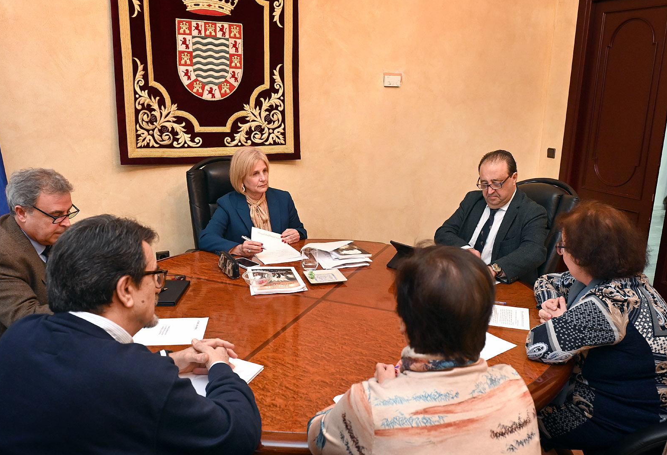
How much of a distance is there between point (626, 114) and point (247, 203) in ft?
9.73

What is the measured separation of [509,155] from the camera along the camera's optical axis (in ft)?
8.76

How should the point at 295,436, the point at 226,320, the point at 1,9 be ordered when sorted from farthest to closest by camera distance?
the point at 1,9 → the point at 226,320 → the point at 295,436

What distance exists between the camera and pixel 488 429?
39.0 inches

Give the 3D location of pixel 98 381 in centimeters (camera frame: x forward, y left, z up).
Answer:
(99, 43, -28)

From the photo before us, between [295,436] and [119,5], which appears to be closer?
[295,436]

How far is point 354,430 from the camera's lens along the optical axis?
1.04m

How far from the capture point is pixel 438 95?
4.27 meters

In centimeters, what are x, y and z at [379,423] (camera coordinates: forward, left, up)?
(98, -8, -36)

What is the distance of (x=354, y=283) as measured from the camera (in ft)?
7.35

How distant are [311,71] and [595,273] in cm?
267

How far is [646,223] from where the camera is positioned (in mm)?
3949

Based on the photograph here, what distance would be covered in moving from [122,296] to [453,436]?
0.72 metres

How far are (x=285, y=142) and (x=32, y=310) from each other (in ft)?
7.60

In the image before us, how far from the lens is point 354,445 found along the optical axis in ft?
3.40

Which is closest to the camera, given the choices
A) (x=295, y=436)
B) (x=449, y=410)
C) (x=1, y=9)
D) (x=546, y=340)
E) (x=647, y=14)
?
(x=449, y=410)

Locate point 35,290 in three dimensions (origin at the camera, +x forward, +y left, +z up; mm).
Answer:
(1840, 1026, -217)

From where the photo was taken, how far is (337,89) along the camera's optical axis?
391cm

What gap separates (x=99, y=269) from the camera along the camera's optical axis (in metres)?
1.12

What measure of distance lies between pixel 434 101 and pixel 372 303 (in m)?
2.66

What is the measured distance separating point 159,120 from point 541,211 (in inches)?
89.6

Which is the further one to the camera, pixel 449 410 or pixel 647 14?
pixel 647 14

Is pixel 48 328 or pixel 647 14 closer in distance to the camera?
pixel 48 328
